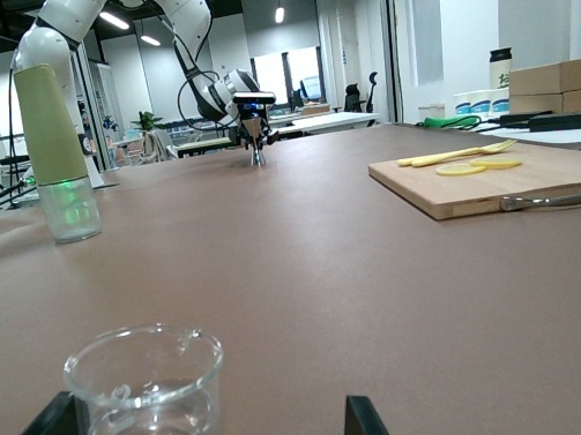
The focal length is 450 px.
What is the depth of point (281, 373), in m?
0.230
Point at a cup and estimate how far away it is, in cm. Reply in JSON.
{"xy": [141, 382], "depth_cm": 17.5}
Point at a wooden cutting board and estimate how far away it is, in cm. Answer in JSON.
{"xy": [551, 172], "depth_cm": 48.2}
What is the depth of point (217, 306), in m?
0.326
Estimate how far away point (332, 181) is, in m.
0.744
